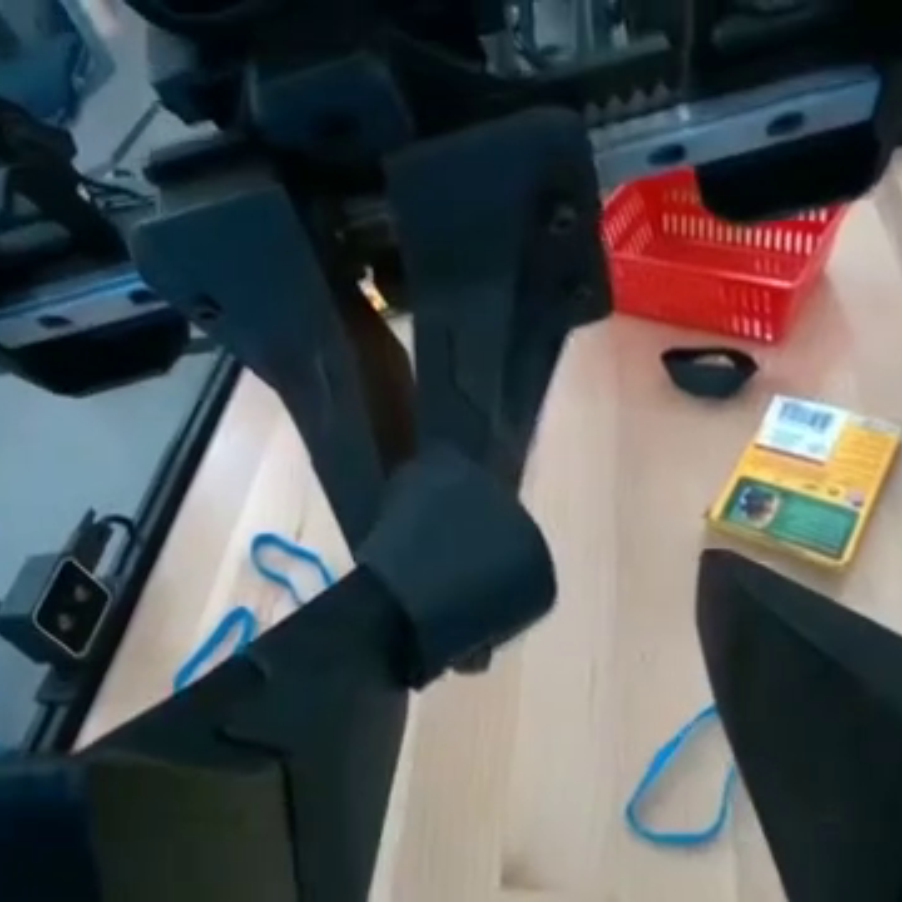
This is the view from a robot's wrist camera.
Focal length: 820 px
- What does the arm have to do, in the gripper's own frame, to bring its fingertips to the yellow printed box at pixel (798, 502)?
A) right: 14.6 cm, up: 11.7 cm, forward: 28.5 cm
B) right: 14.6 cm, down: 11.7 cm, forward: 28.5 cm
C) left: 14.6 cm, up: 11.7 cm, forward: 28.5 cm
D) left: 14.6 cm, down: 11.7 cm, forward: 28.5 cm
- B)
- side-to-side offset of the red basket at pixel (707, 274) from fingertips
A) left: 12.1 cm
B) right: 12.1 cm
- B)
